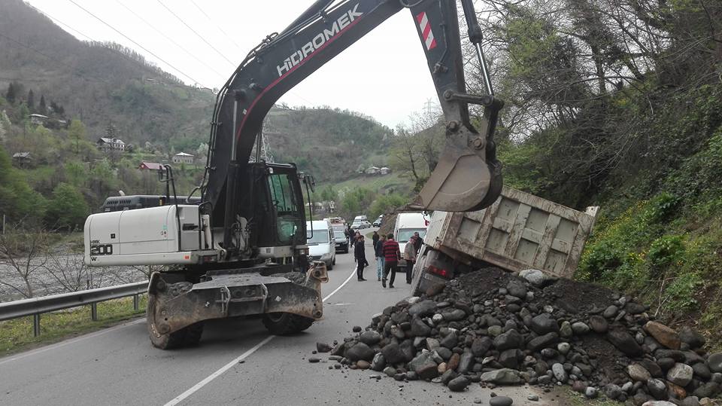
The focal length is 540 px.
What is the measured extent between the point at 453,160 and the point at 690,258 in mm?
4290

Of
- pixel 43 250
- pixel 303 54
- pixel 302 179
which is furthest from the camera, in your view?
pixel 43 250

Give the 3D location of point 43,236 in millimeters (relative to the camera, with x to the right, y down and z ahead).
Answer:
(-9070, 968, 15422)

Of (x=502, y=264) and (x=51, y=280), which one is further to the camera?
(x=51, y=280)

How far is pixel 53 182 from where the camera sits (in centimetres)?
4494

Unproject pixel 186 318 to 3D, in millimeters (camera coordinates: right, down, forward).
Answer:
(-2638, 1736, 8133)

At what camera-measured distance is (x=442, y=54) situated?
7.22 m

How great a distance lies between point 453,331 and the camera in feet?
22.6

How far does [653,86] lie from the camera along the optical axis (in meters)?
13.8

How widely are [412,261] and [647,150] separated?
25.5 ft

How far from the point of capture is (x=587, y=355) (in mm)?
6379

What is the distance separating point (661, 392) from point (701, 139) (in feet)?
29.7

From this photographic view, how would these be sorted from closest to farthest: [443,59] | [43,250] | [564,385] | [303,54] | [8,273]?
1. [564,385]
2. [443,59]
3. [303,54]
4. [43,250]
5. [8,273]

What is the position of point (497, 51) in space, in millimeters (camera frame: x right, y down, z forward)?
(4926, -5456, 19453)

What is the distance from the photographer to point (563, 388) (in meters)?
6.00

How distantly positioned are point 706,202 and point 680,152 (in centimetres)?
316

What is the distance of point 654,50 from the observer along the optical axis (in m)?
13.6

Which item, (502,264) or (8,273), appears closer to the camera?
(502,264)

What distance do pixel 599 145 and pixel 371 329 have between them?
1070 cm

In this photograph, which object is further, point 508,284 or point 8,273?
point 8,273

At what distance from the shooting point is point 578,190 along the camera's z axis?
2039 centimetres

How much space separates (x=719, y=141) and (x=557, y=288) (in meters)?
5.98

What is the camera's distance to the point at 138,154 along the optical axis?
185 ft
